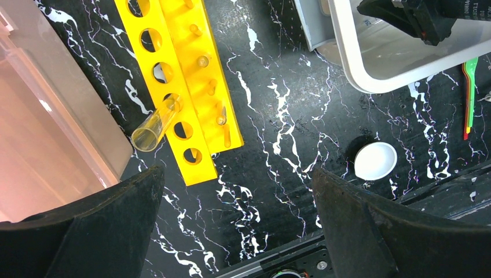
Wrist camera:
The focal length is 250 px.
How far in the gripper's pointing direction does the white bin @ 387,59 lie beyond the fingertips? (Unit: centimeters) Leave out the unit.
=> 13.2
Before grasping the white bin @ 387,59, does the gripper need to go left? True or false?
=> false
